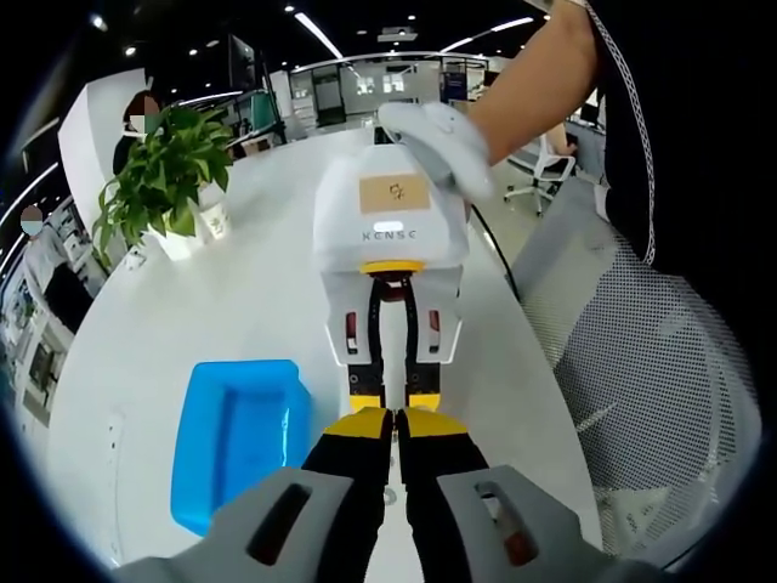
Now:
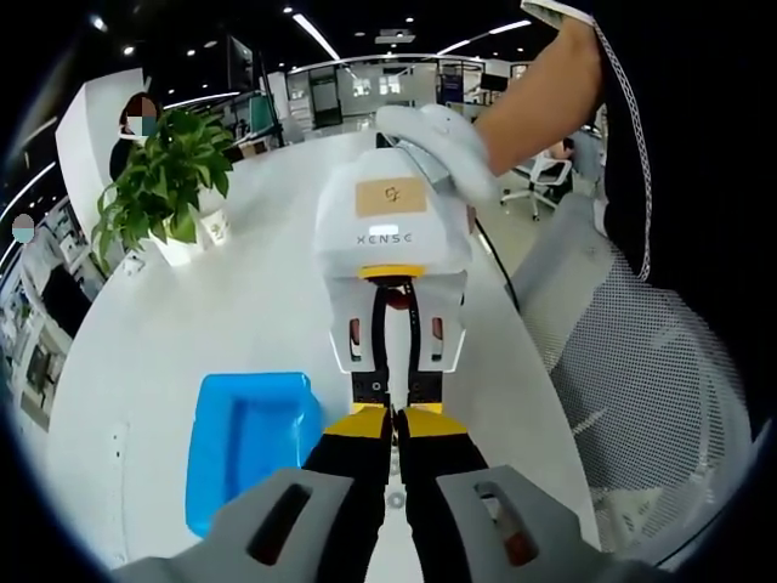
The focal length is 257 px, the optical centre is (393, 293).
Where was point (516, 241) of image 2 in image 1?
[518, 233]
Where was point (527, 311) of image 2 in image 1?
[528, 301]
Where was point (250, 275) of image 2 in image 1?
[248, 267]
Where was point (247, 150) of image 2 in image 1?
[249, 147]
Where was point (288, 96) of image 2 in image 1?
[291, 95]
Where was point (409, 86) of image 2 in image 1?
[413, 85]
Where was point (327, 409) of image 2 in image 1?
[316, 397]
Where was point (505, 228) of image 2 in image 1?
[508, 223]
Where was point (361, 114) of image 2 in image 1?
[364, 112]
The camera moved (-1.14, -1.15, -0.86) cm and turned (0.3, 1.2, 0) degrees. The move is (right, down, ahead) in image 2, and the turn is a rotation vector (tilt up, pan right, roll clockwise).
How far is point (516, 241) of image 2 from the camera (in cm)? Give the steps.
In image 1: (518, 233)
Lens distortion: too large to triangulate
Depth ≈ 165.5 cm
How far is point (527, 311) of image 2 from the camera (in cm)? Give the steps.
In image 1: (528, 301)
Lens distortion: too large to triangulate
Depth ≈ 30.3 cm
